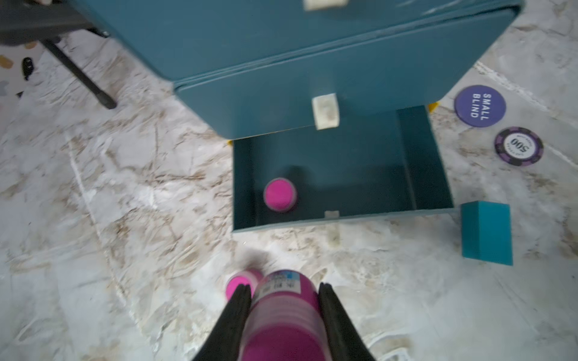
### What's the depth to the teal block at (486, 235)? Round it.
18 cm

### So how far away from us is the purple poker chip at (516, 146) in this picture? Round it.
21 cm

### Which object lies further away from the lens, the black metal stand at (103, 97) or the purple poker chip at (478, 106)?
the black metal stand

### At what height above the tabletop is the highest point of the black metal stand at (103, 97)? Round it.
9 cm

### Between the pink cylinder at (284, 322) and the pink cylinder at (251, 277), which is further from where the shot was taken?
the pink cylinder at (251, 277)

